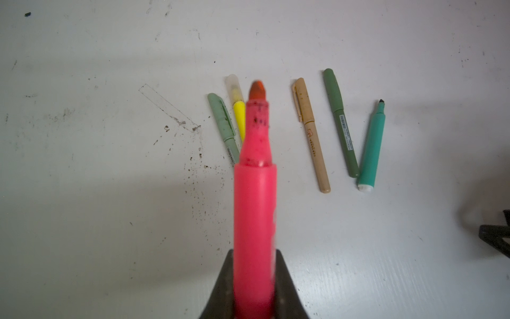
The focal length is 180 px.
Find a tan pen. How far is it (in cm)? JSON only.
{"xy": [300, 93], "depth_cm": 22.2}
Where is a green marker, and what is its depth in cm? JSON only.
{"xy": [330, 80], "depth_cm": 23.1}
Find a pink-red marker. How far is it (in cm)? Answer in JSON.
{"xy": [255, 168], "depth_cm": 6.0}
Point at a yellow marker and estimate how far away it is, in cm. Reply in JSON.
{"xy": [232, 82], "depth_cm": 21.7}
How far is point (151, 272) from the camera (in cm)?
16.6
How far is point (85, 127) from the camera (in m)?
0.194
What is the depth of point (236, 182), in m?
0.063
